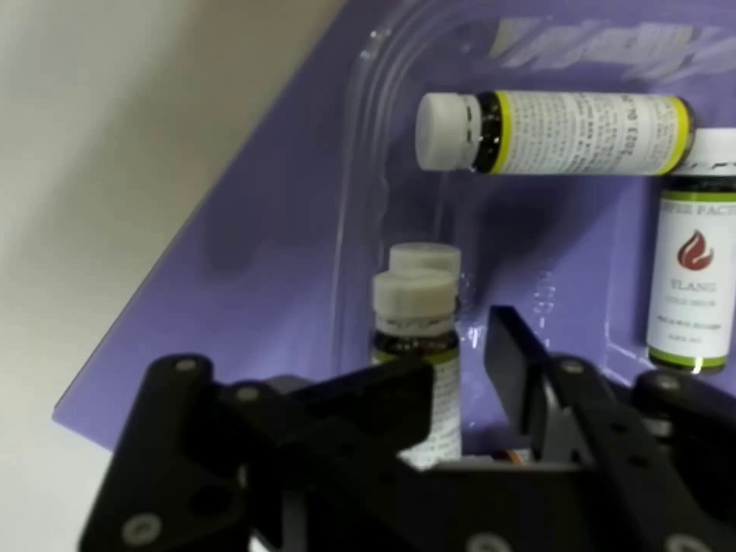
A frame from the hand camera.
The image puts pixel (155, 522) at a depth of 7.8 cm.
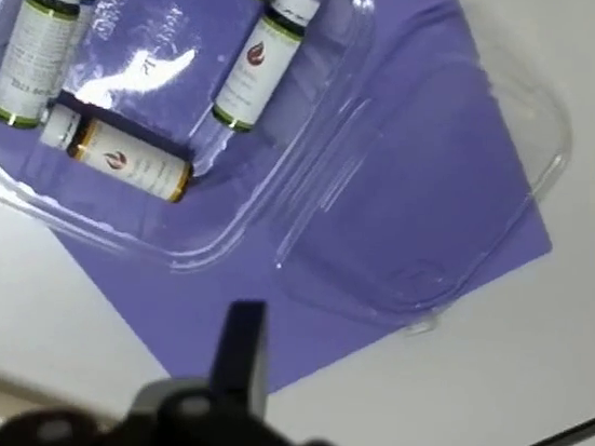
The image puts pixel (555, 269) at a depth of 52.4 cm.
